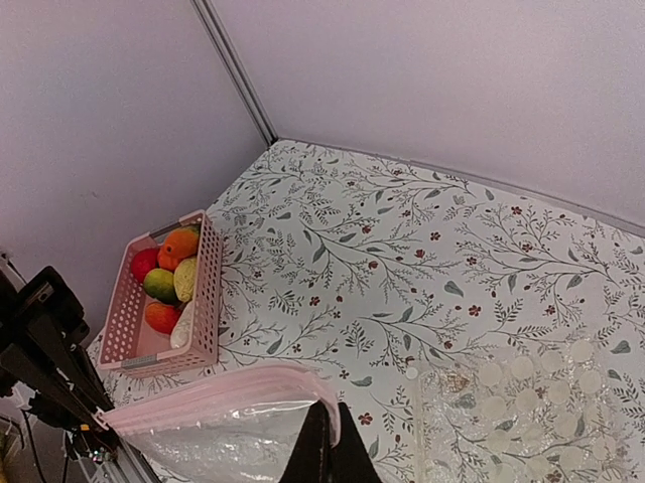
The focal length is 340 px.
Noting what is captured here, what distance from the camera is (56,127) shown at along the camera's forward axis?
0.49m

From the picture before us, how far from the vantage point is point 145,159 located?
2.211 feet

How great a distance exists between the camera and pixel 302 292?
21.13 inches

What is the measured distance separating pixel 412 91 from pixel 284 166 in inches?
13.91

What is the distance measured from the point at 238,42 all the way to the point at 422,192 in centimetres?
53.3

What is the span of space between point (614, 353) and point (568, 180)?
0.930 ft

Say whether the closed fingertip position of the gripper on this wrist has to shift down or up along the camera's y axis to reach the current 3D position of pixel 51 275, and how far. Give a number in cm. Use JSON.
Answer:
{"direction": "up", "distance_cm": 2.7}

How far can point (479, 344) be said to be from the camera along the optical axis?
15.49 inches

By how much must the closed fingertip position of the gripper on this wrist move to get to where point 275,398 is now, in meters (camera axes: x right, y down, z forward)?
(-0.018, 0.002, 0.014)

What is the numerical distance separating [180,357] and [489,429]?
16.80 inches

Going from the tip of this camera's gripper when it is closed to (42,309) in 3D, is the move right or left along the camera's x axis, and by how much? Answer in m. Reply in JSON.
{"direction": "left", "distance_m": 0.187}

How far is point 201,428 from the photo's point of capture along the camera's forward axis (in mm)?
127

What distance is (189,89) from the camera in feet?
2.29

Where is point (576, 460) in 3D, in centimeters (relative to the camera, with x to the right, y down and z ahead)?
(28.5, 24.9, 25.7)

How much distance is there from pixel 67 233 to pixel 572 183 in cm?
94.9

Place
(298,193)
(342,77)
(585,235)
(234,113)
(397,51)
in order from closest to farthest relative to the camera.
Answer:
(585,235) < (397,51) < (342,77) < (298,193) < (234,113)

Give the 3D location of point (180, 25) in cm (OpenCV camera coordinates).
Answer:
(-31.8, -47.6, 61.5)

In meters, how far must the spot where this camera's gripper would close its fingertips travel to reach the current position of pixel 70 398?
0.18

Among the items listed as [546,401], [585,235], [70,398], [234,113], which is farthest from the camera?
[234,113]

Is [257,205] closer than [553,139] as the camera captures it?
No

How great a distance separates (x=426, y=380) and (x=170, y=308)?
0.42m

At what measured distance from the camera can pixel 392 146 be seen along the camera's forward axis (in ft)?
2.20

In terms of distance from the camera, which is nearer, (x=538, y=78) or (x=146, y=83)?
(x=538, y=78)

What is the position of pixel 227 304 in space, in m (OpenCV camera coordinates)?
(-0.167, 0.112, 0.571)

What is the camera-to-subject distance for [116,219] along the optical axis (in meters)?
0.66

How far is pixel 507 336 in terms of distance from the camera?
385 mm

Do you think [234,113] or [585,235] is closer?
[585,235]
